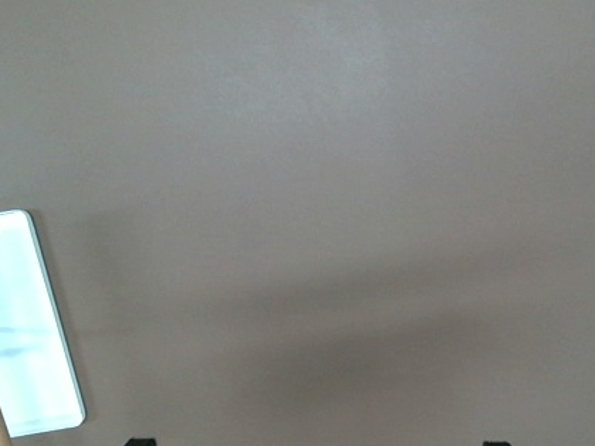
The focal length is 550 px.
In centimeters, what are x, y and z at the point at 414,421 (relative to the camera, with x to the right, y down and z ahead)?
(12.9, 22.0, 58.8)

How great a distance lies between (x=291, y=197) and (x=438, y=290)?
0.598ft

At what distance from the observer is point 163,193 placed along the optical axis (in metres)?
0.577

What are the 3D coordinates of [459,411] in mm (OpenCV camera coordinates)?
(179, 208, 582)

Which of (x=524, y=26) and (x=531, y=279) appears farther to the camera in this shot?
(x=531, y=279)

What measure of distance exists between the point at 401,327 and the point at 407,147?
18.9 centimetres

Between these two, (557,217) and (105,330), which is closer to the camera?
(557,217)

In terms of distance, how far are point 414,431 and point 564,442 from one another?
0.171 meters

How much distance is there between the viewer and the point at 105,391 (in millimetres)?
614

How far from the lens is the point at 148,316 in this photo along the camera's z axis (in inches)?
23.53

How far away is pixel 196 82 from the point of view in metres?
0.559

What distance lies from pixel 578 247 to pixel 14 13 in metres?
0.608

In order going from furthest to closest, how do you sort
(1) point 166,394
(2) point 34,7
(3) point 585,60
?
(1) point 166,394, (2) point 34,7, (3) point 585,60

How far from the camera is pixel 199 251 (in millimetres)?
583

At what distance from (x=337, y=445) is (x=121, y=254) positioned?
0.312 metres

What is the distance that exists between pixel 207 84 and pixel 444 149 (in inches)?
9.58

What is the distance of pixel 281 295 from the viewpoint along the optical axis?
58.2 centimetres

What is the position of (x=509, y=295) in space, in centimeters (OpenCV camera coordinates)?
(22.5, 7.7, 55.9)

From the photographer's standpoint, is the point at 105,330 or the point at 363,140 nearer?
the point at 363,140

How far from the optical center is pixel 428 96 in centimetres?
53.9

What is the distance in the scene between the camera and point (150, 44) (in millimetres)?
558

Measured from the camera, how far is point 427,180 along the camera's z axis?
551 mm

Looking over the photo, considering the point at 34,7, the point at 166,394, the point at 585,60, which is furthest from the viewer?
the point at 166,394
